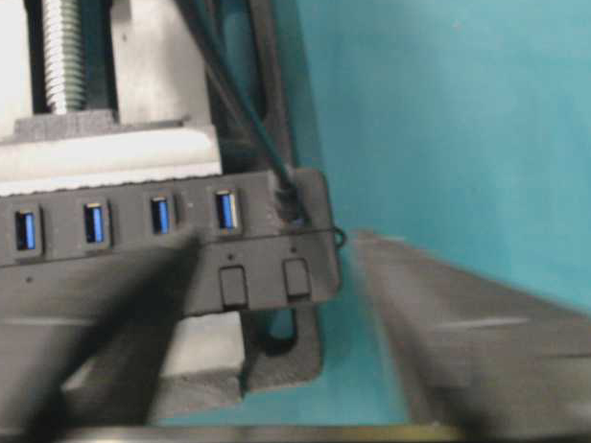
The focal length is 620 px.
[INFO] closer: the point at (323, 217) or the point at (389, 57): the point at (323, 217)
[INFO] the point at (165, 205) range from camera: 8.0 inches
[INFO] depth separation the point at (211, 34) to the point at (374, 12): 7.4 inches
[INFO] the point at (283, 188) observed depth: 6.6 inches
